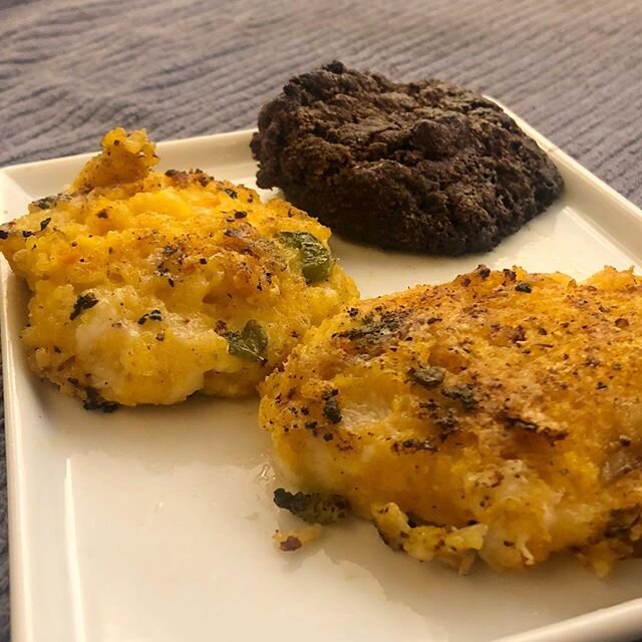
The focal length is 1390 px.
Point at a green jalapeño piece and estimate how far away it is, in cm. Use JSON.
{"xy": [309, 255], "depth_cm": 31.0}
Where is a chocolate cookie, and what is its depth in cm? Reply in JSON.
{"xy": [402, 162], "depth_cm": 34.8}
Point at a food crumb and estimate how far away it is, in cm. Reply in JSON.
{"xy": [296, 538], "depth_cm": 25.8}
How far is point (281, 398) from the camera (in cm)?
27.4
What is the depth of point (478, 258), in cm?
34.3
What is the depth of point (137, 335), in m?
0.28
